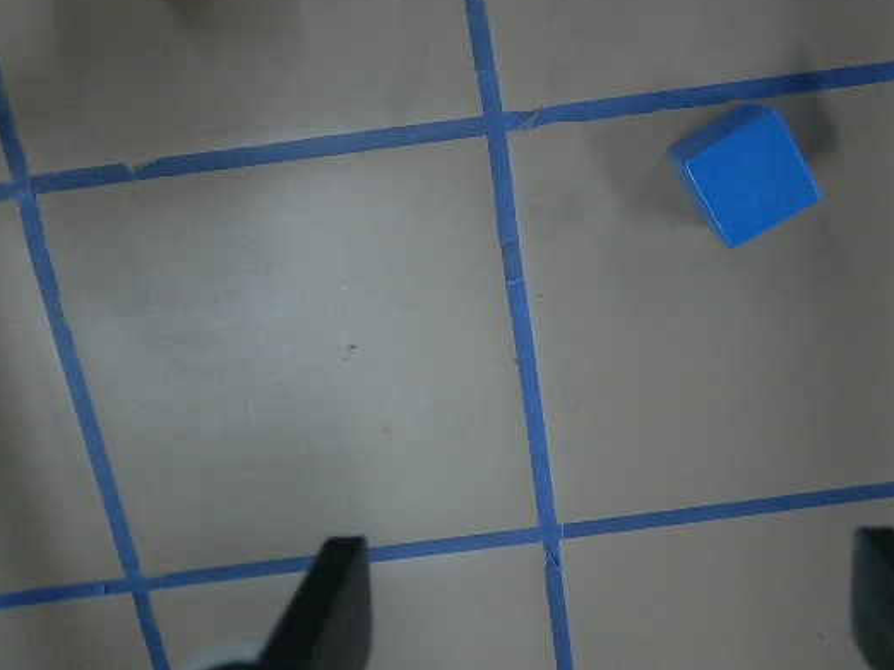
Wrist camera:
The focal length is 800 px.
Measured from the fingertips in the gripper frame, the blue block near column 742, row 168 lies 77 millimeters to the right, 77 millimeters up and 215 millimeters forward.
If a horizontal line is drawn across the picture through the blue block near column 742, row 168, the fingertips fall below it.
